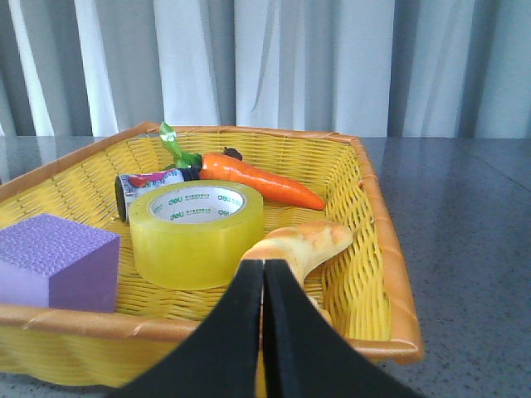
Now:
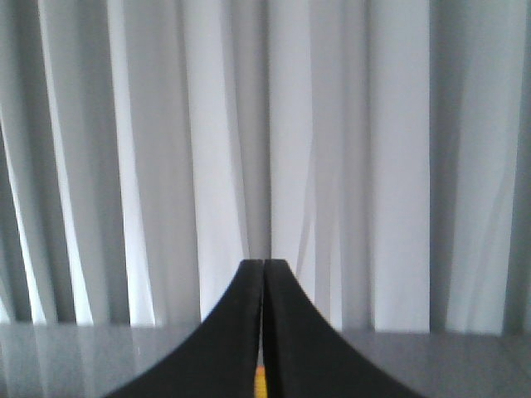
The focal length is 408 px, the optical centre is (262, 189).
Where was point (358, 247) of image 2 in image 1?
[323, 52]
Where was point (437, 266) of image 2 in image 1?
[399, 71]
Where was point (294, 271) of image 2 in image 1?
[259, 74]
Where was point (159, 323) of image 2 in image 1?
[123, 134]
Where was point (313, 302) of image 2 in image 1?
[277, 108]
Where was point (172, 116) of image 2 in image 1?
out of view
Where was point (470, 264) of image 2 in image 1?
[431, 64]
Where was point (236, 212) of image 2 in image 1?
[198, 5]
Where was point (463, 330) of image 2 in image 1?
[418, 135]
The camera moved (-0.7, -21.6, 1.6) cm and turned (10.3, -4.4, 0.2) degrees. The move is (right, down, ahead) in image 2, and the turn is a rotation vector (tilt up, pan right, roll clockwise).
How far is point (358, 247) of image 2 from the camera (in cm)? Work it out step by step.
Same point in image 1: (323, 52)
Lens distortion: small
With the camera's turn undone = (323, 52) rotated by (-10.3, 4.4, -0.2) degrees = (352, 128)
Parallax in y = 128 − 247 = -119 px
Pixels from centre = 128 − 189 = -61 px
Depth = (focal length × move down − pixels from centre × move ahead) / parallax = (408 × (-21.6) − (-61) × 1.6) / (-119) = (-8812.8 − (-97.6)) / (-119) = -8715.2 / (-119) = 73.2 cm
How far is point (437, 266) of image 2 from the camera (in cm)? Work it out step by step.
Same point in image 1: (399, 71)
Lens distortion: small
With the camera's turn undone = (399, 71) rotated by (-10.3, 4.4, -0.2) degrees = (429, 145)
Parallax in y = 145 − 266 = -121 px
Pixels from centre = 145 − 189 = -44 px
Depth = (focal length × move down − pixels from centre × move ahead) / parallax = (408 × (-21.6) − (-44) × 1.6) / (-121) = (-8812.8 − (-70.4)) / (-121) = -8742.4 / (-121) = 72.3 cm
